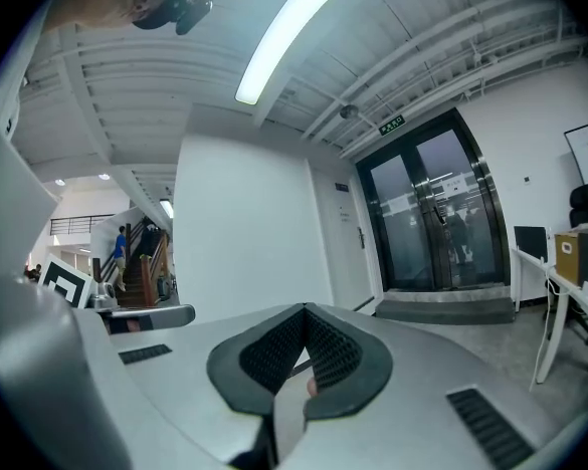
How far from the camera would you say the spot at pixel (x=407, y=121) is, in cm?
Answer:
Around 142.4 cm.
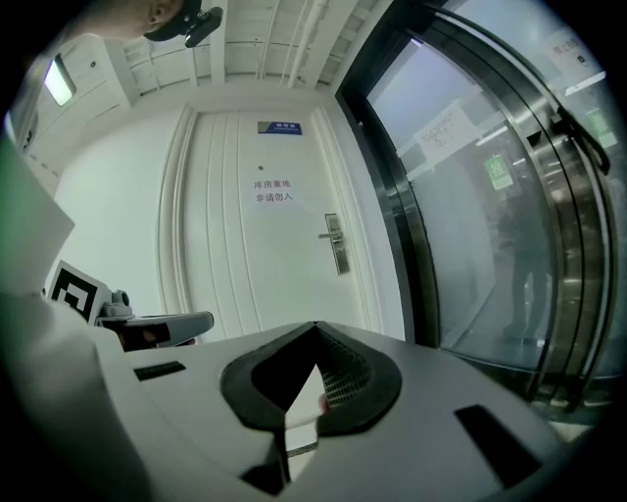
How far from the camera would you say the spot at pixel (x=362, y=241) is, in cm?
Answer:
Around 79.4 cm.
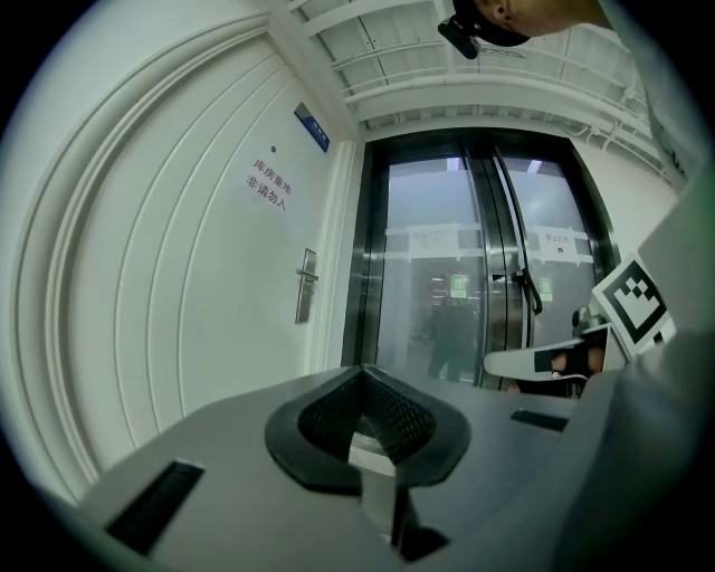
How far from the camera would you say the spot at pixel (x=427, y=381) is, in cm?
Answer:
Around 7.5 cm.
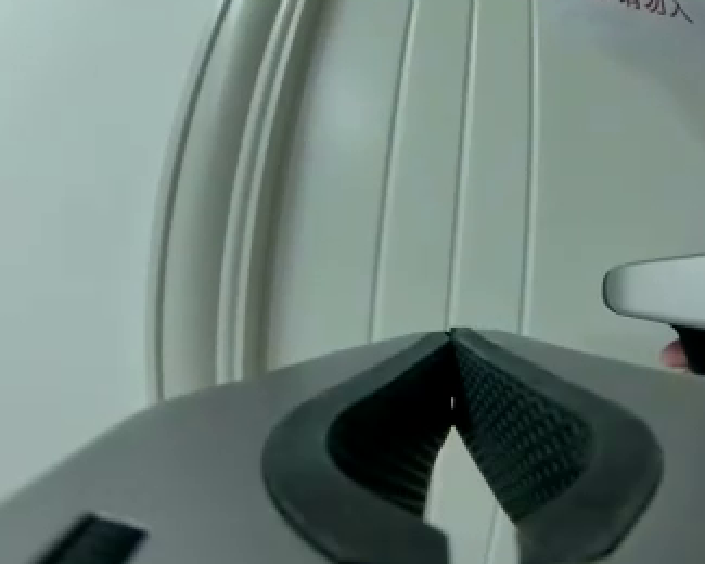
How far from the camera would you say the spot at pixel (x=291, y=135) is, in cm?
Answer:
Around 36.0 cm.
